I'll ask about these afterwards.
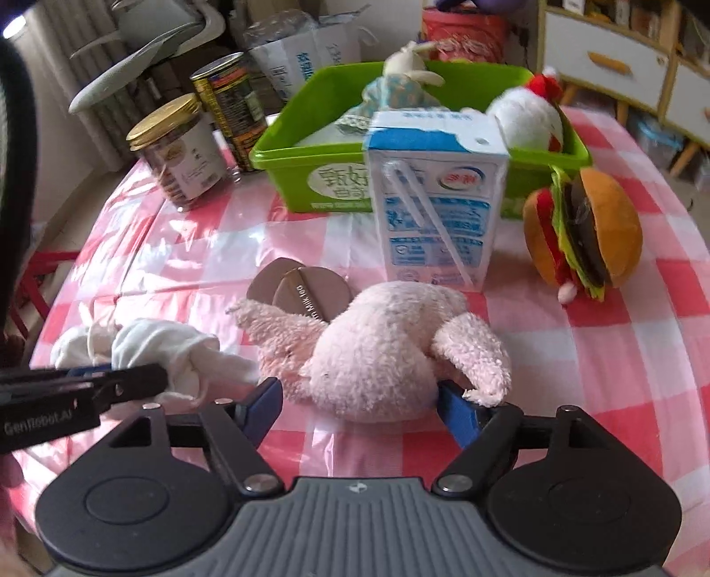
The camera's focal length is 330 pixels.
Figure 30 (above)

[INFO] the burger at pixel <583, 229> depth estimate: 14.4 centimetres
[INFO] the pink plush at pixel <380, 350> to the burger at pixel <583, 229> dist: 13.0 centimetres
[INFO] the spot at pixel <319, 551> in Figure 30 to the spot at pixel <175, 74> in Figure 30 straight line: 177.7 centimetres
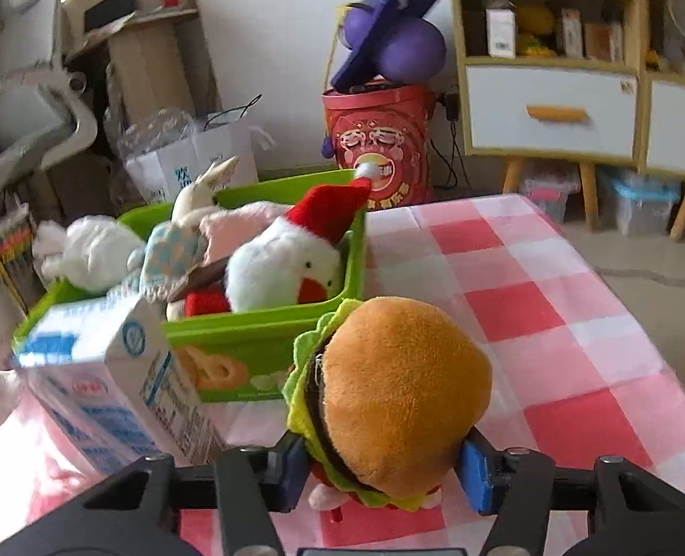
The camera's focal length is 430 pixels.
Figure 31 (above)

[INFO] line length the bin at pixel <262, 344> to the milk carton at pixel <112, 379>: 8.7 centimetres
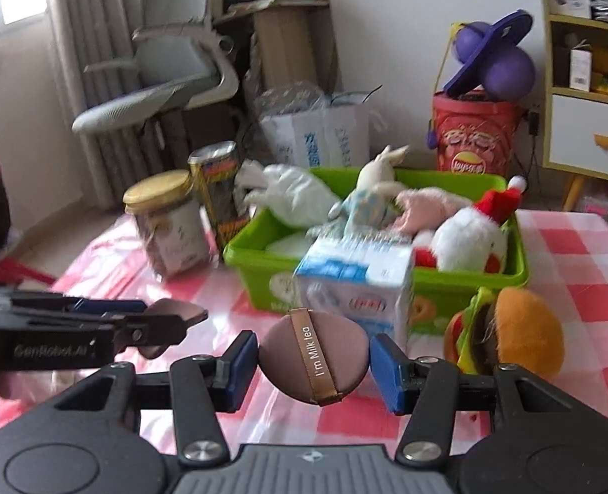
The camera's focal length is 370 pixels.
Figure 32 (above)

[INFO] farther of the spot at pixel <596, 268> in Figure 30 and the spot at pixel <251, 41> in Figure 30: the spot at pixel <251, 41> in Figure 30
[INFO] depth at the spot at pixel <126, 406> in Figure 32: 6.8 centimetres
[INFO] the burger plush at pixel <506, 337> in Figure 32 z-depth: 18.3 centimetres
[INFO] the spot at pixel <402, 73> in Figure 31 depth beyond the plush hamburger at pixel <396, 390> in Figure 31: 76.9 centimetres
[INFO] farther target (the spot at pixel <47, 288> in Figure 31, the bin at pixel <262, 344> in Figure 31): the spot at pixel <47, 288> in Figure 31
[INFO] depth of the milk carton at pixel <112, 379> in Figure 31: 14.2 centimetres
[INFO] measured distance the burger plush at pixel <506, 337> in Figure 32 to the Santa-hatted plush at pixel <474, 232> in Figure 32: 9.6 centimetres
